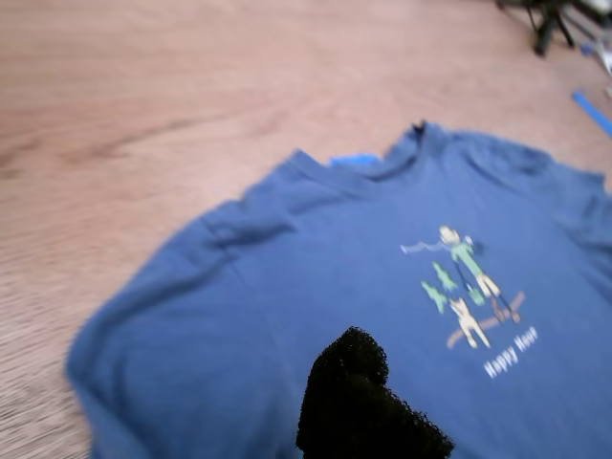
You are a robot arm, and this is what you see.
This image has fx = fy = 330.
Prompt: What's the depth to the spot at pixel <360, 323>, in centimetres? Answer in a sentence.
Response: The estimated depth of the spot at pixel <360, 323> from the camera is 26.6 centimetres.

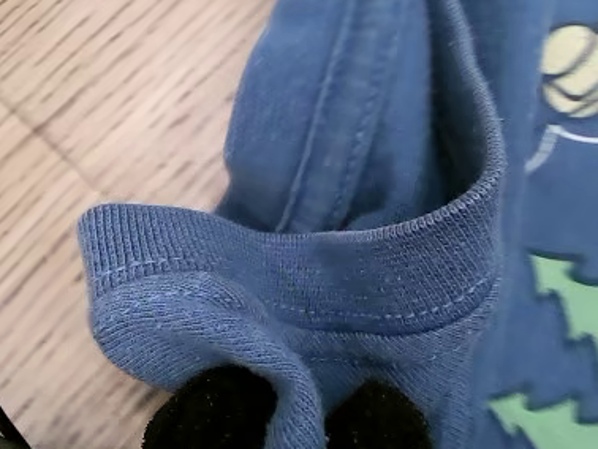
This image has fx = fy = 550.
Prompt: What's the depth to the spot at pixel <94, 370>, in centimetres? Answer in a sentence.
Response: The estimated depth of the spot at pixel <94, 370> from the camera is 10.1 centimetres.

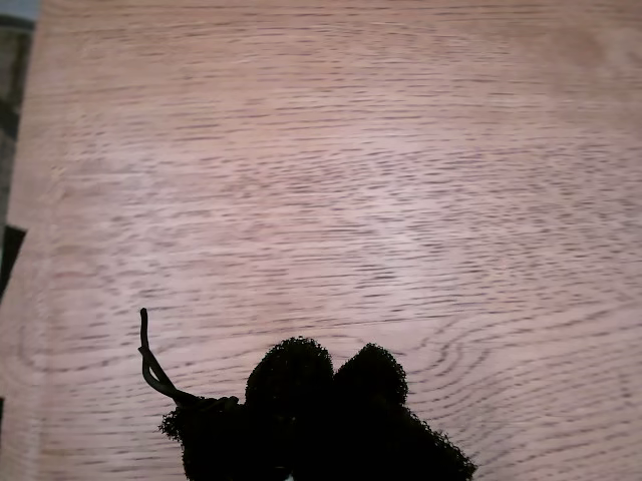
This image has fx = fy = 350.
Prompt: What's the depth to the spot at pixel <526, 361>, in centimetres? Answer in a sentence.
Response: The estimated depth of the spot at pixel <526, 361> from the camera is 13.9 centimetres.

